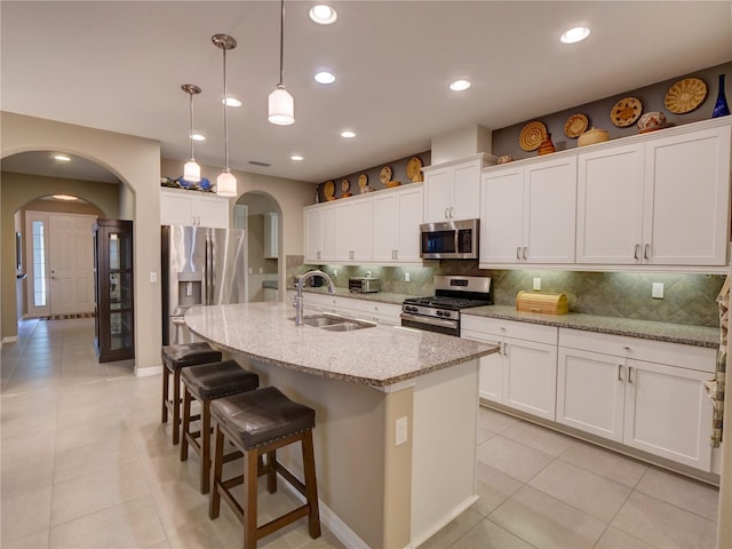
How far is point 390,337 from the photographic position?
2.16 meters

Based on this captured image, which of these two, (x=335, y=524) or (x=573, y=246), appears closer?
(x=335, y=524)

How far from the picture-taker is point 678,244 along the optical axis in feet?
8.21

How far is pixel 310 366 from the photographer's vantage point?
1.53 metres

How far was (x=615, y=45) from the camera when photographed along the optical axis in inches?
90.7

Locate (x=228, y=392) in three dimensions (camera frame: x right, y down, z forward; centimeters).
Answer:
(-84, 72, 219)

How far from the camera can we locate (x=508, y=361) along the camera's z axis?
10.4 ft

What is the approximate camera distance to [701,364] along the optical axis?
87.3 inches

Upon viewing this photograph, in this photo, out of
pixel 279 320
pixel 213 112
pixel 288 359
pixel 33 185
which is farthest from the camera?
pixel 33 185

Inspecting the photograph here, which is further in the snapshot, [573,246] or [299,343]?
[573,246]

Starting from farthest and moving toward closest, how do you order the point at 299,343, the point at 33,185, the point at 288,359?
the point at 33,185
the point at 299,343
the point at 288,359

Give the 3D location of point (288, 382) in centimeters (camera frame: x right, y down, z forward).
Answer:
(-46, 65, 215)

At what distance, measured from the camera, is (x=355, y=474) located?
5.66ft

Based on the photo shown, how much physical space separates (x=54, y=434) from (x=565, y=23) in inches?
183

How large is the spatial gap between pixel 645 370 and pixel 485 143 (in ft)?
8.23

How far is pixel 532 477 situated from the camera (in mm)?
2346

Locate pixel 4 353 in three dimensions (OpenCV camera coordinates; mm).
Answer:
(-5153, 1132, 5113)

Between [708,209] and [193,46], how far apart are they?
3.57 meters

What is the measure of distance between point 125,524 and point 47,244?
859cm

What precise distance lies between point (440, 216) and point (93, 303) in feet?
28.9

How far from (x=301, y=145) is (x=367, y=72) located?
1878mm

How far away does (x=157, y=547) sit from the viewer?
69.2 inches

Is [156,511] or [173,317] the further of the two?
[173,317]
